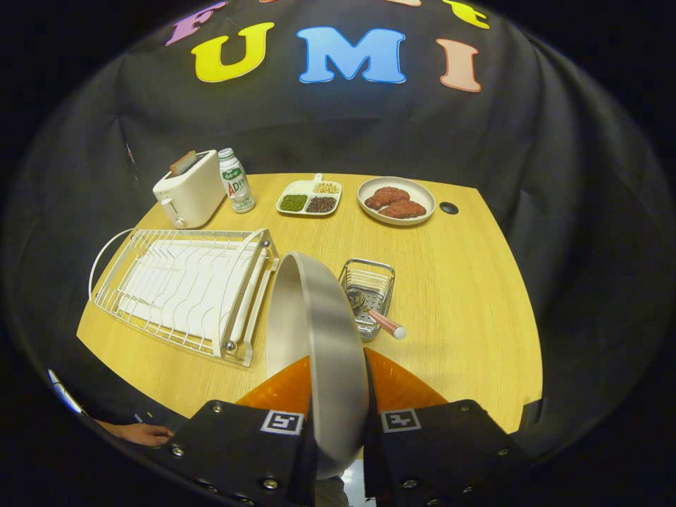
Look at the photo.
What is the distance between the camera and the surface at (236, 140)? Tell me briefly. The surface at (236, 140) lies at roughly 66.0 centimeters from the camera.
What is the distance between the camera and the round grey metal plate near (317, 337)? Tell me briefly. The round grey metal plate near (317, 337) lies at roughly 9.0 centimeters from the camera.
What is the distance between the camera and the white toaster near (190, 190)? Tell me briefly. The white toaster near (190, 190) lies at roughly 44.8 centimeters from the camera.
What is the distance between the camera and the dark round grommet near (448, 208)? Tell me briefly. The dark round grommet near (448, 208) lies at roughly 54.0 centimeters from the camera.
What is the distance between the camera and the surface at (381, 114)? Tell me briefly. The surface at (381, 114) lies at roughly 60.6 centimeters from the camera.
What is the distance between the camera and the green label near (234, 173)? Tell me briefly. The green label near (234, 173) lies at roughly 46.8 centimeters from the camera.
